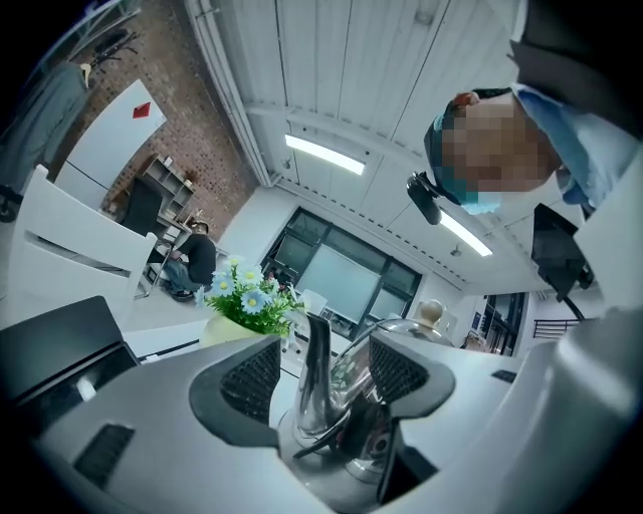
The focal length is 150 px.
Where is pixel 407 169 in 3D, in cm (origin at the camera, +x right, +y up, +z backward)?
(200.7, 218.5, -329.8)

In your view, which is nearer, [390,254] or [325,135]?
[325,135]

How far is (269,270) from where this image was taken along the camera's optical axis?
20.851 ft

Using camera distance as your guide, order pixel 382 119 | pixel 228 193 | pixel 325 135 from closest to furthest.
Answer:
pixel 382 119 < pixel 325 135 < pixel 228 193

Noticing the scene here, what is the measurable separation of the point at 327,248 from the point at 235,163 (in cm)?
505.4

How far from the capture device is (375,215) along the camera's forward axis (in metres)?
5.756

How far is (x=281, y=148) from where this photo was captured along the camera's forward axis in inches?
185.09

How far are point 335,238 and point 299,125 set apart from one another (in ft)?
15.046

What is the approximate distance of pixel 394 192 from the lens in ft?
13.892

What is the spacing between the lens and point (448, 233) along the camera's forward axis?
4.313 metres

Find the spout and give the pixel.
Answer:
(316, 376)

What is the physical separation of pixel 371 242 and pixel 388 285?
2.093 metres

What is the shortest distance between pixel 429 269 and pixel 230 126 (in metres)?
9.428

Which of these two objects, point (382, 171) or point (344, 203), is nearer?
point (382, 171)

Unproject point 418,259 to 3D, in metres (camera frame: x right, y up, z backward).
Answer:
(3.951, -0.187, -6.089)

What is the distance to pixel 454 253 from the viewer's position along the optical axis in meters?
3.926

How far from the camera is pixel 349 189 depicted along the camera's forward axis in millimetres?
5192

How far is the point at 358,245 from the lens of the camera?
6878 millimetres
